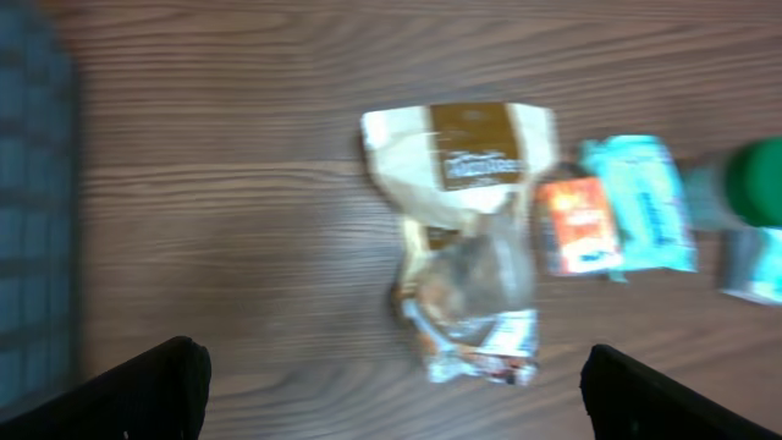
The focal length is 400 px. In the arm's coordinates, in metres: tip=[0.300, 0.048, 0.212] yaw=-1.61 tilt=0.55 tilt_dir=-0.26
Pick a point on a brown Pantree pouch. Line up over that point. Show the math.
Brown Pantree pouch: at (460, 157)
Where the gripper would land: (353, 285)
Offset right in the picture ≈ 0.069 m
Offset up in the picture ≈ 0.093 m
Picture right, in the arm's axes = (cos(yaw), sin(yaw)) = (cos(-1.61), sin(-1.61)) = (-0.039, -0.999)
Picture up, in the arm's axes = (-sin(yaw), cos(yaw)) = (0.999, -0.039)
Move = offset right × picture right + offset up × picture up = 0.069 × (-0.039, -0.999) + 0.093 × (0.999, -0.039) = (0.090, -0.073) m
New position = tip + move = (0.300, 0.048) + (0.090, -0.073) = (0.390, -0.025) m
Length of the move = √(0.090² + (-0.073)²) = 0.116 m
Lined up before the move (within 0.02 m)? 0.116 ≥ 0.02, so no
